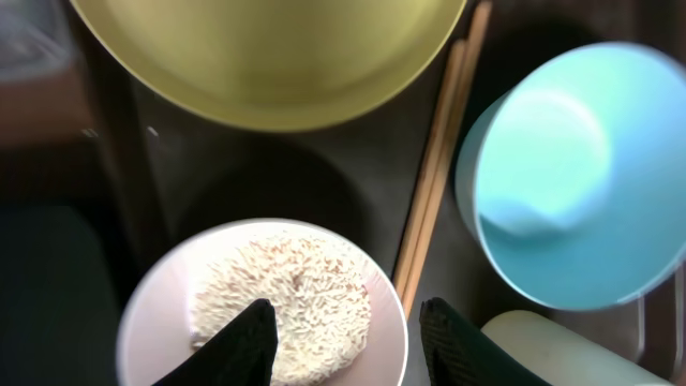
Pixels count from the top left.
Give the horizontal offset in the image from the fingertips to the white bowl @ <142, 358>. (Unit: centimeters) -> 9.0 centimeters left
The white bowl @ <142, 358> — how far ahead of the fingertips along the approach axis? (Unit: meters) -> 0.034 meters
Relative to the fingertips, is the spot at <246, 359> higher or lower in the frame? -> lower
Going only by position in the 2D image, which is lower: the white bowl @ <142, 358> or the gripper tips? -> the white bowl @ <142, 358>
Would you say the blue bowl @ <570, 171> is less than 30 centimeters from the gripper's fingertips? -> yes
